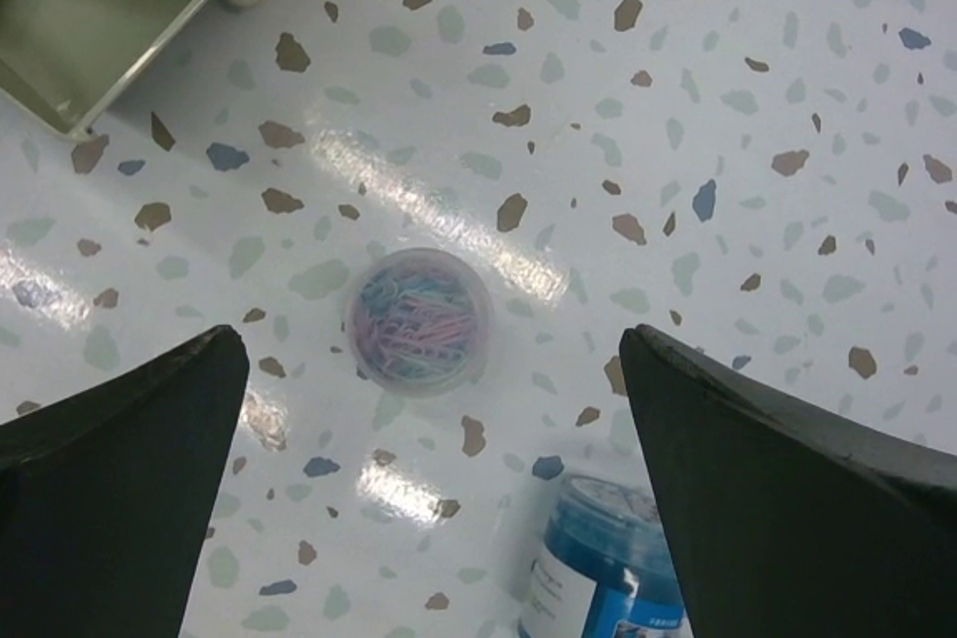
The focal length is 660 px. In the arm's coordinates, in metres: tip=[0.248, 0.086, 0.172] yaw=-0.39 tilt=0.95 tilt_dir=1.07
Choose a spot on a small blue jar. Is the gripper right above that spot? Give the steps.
Small blue jar: pixel (603, 587)
Where the gripper would land: (391, 317)
Error right in the image ≈ 0.084 m
Error up in the image ≈ -0.107 m
Image right, in the arm's axes = (cos(yaw), sin(yaw)) = (cos(-0.39), sin(-0.39)) = (0.925, -0.380)
Image up, in the arm's axes = (-sin(yaw), cos(yaw)) = (0.380, 0.925)
Move = error right · image right + error up · image up = 0.084 · (0.925, -0.380) + (-0.107) · (0.380, 0.925) = (0.037, -0.131) m
Target = tip + move = (0.248, 0.086) + (0.037, -0.131) = (0.285, -0.045) m
Length of the move = √(0.037² + (-0.131)²) = 0.136 m
Lined up (within 0.02 m)? 0.136 ≥ 0.02, so no
